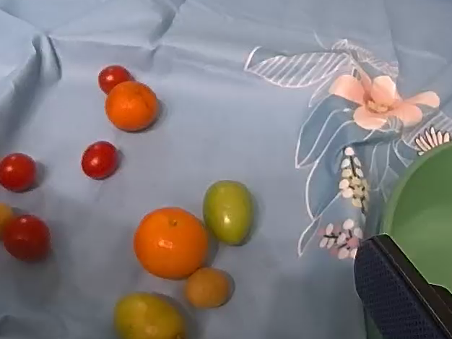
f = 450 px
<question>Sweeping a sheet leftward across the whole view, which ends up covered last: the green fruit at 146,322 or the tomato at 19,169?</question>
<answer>the tomato</answer>
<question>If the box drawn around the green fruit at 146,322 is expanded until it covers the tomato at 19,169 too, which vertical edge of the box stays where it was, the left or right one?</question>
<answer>right</answer>
